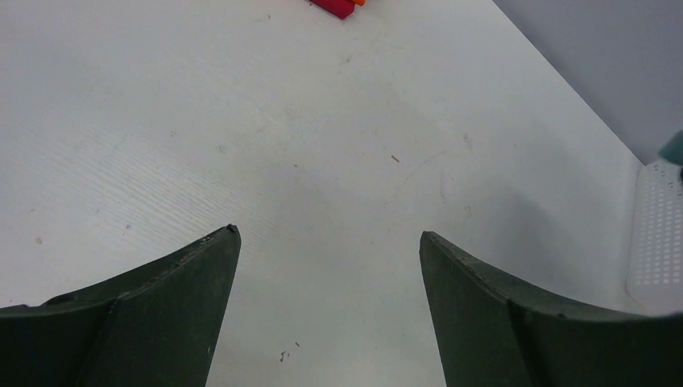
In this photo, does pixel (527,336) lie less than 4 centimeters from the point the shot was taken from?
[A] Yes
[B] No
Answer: [B] No
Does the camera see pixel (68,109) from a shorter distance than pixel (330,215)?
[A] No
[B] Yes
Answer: [B] Yes
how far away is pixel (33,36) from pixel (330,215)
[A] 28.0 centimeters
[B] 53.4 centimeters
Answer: [A] 28.0 centimeters
